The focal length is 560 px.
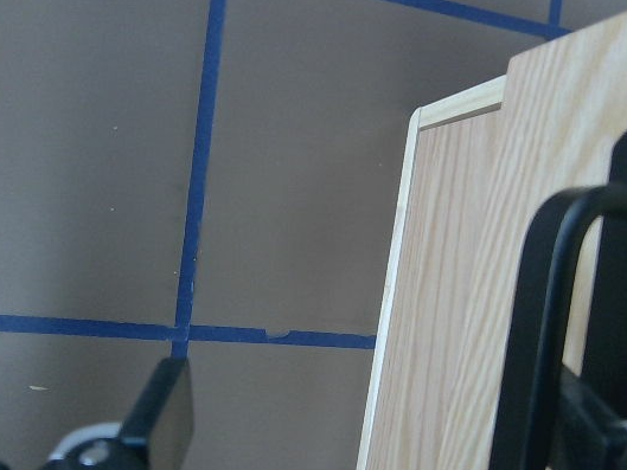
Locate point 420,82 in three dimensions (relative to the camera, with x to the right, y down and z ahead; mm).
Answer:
(72, -104, 376)

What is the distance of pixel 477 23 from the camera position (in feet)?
1.258

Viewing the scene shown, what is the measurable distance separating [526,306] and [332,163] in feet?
0.796

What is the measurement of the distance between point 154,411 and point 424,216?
0.800ft

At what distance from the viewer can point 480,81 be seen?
1.268 ft

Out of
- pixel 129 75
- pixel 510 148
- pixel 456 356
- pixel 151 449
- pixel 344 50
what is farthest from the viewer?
pixel 344 50

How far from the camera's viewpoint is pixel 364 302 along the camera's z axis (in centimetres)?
37.7

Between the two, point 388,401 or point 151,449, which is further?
point 388,401

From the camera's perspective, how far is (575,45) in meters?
0.215

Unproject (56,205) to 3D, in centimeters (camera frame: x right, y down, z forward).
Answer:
(-15.1, -1.7, 32.6)

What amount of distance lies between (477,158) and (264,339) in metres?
0.176

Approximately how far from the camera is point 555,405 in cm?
12.5

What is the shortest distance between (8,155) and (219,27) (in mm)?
145

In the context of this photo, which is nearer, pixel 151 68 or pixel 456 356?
pixel 456 356

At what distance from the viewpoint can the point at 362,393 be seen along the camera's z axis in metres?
0.381

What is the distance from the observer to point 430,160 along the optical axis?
1.104 feet

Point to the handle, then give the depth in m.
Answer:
[528, 360], 0.131 m

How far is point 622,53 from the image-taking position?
192mm
